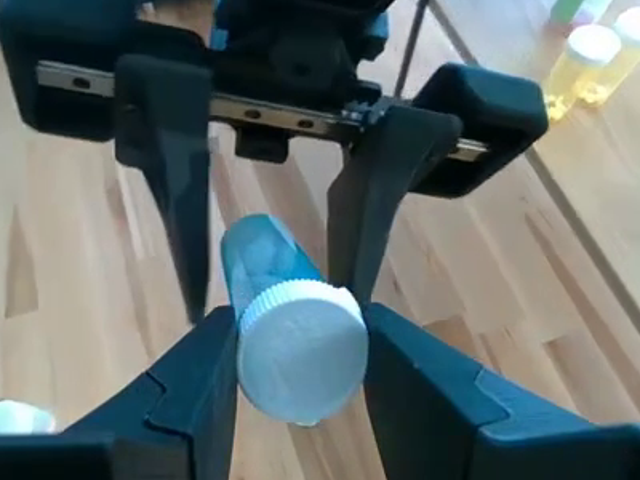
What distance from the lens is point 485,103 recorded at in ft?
0.664

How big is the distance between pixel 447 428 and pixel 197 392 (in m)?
0.032

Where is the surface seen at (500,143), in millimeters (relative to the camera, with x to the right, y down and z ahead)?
(69, -38, 212)

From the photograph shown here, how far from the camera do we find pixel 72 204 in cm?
48.6

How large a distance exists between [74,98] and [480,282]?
1.283 ft

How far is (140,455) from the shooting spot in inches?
1.55

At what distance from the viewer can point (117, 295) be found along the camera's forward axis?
450mm

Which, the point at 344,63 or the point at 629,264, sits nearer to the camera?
the point at 344,63

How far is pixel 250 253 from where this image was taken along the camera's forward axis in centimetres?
13.4

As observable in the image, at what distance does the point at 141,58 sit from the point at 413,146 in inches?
3.78

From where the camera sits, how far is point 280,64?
182 mm

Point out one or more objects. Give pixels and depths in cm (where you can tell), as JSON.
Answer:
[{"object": "white-capped bottle", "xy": [20, 418], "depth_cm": 34.7}, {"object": "blue-teal bottle", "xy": [268, 276]}]

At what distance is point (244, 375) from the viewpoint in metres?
0.093

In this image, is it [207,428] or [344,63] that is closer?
[207,428]

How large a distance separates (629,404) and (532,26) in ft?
1.009

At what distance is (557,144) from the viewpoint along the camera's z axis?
36.8 centimetres

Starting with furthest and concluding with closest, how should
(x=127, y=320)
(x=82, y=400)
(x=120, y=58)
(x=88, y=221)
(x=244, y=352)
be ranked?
(x=88, y=221) → (x=127, y=320) → (x=82, y=400) → (x=120, y=58) → (x=244, y=352)

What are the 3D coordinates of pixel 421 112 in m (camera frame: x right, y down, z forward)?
(0.036, -0.046, 0.193)
